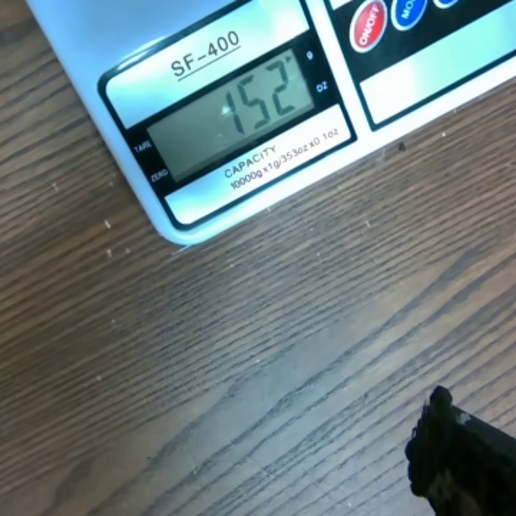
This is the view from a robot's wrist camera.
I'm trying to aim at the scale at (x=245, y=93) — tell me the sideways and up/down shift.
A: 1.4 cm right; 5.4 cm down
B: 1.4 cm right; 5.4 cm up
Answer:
B: 1.4 cm right; 5.4 cm up
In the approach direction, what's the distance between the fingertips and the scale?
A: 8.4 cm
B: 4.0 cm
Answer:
A: 8.4 cm
